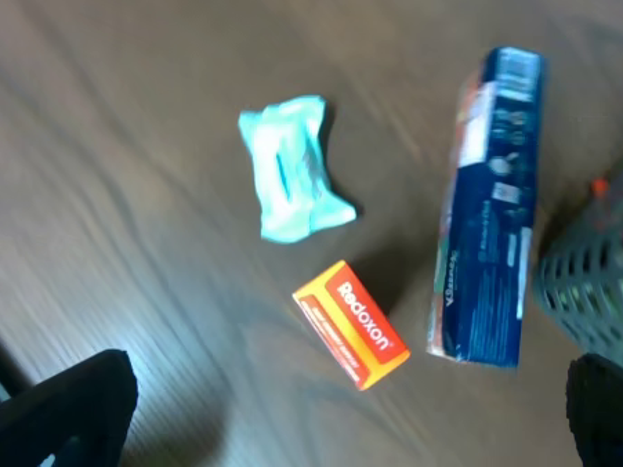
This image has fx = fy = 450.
1. Would it be a mistake to say the orange box located at (352, 325) is bigger than the long blue box located at (491, 212)?
yes
2. If a slot were cut just big enough for the orange box located at (352, 325) to pass through lying flat, could the long blue box located at (491, 212) also pass through it?
no
